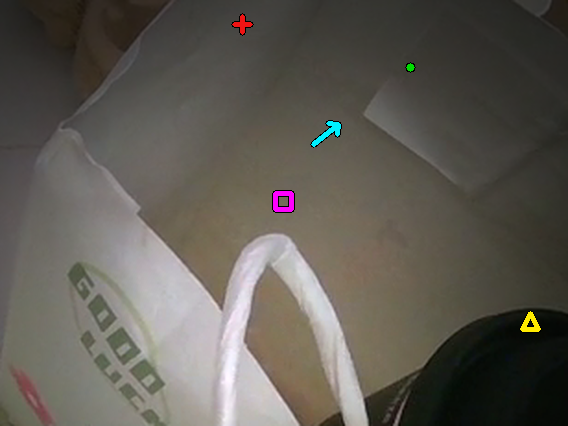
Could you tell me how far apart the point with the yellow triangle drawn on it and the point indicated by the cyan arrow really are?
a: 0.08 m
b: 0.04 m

a

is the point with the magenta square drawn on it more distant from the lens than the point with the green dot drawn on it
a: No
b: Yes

b

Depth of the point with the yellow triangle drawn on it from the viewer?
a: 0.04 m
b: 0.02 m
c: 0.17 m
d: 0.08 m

c

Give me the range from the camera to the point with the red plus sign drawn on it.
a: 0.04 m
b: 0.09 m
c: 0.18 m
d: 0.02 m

c

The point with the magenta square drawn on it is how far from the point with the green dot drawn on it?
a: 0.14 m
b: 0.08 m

b

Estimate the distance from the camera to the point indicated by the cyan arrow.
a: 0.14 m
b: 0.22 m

b

